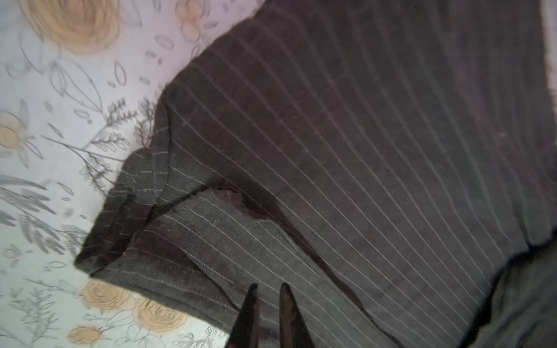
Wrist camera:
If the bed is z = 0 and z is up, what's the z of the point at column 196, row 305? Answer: Its height is 1.7 centimeters.
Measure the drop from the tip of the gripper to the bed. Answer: The drop is 5.3 centimeters.
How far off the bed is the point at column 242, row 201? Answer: It's 0.0 centimeters up.
